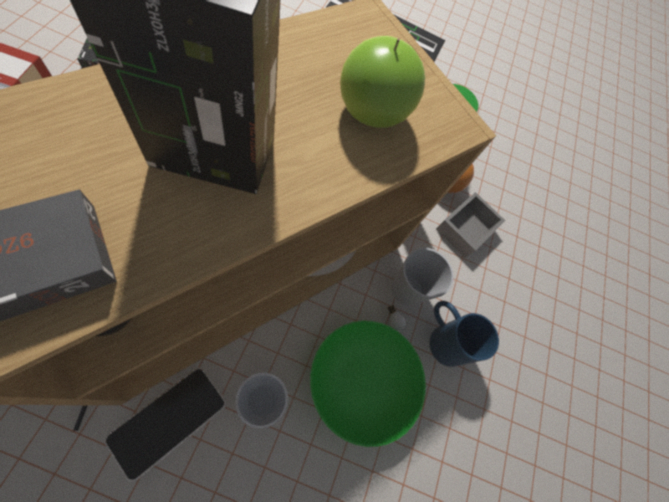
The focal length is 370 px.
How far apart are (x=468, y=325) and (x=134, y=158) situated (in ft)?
1.750

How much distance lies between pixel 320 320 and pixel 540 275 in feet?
1.468

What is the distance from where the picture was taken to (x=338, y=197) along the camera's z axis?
0.338 m

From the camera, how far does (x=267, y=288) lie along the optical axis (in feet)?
1.481

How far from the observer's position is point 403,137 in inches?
14.91

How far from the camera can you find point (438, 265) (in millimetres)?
610

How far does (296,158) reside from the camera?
0.345 m

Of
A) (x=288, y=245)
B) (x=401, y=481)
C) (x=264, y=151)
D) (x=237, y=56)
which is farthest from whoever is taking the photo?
(x=401, y=481)

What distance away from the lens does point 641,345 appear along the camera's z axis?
2.323 ft

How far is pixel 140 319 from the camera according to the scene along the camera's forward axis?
412 mm

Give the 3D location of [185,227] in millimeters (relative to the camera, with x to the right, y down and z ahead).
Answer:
(-121, -19, 300)

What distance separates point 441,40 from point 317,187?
1.721 ft

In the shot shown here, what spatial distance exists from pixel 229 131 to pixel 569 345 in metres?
0.709

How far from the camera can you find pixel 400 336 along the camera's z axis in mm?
587

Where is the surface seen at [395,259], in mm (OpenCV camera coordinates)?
(113, 16, 684)

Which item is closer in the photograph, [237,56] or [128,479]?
[237,56]

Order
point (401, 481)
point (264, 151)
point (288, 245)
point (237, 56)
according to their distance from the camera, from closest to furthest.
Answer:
point (237, 56), point (264, 151), point (288, 245), point (401, 481)

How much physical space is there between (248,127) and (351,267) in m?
0.428

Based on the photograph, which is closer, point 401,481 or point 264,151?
point 264,151

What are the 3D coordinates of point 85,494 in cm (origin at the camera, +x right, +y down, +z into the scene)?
(-31.9, 31.1, 47.5)

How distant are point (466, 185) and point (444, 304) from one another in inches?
10.32

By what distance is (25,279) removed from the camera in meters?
0.239

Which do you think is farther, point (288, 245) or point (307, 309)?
point (307, 309)
